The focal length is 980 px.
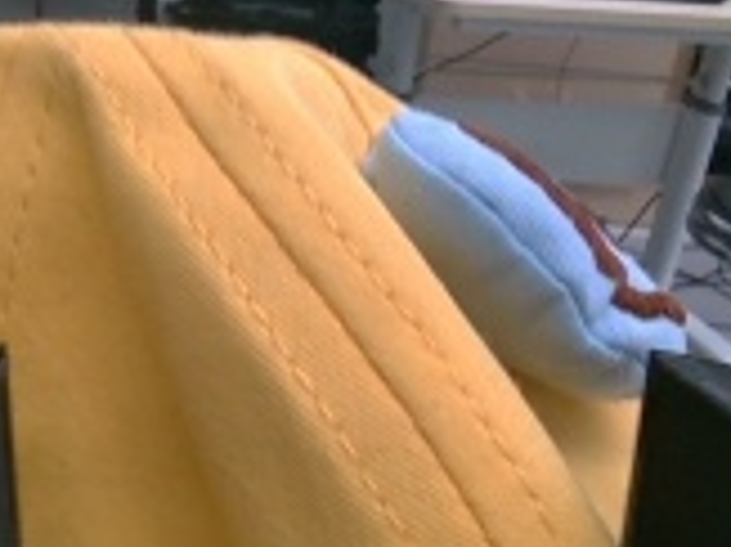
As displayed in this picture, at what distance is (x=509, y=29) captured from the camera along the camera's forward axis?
48.92 inches

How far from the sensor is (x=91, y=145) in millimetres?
95

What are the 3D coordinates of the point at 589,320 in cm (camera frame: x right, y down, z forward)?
(2.2, 0.5, 10.0)

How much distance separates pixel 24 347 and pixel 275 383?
0.023 metres

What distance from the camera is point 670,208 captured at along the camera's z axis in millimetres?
1897

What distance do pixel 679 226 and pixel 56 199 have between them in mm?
1913

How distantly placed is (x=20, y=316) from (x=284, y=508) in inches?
1.19

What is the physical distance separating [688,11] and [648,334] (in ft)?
4.403

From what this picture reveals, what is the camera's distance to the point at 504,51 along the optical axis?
2322 mm

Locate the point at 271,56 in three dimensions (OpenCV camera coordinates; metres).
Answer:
(-0.011, -0.024, 0.110)

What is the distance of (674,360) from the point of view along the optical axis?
0.090 meters

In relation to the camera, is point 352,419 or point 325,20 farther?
point 325,20

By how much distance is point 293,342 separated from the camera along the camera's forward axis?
8.6cm

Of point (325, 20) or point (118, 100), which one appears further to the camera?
point (325, 20)

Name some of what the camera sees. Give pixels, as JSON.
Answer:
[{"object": "yellow hat", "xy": [226, 513]}]

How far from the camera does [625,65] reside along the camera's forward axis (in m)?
2.335

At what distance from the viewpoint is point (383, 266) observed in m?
0.092
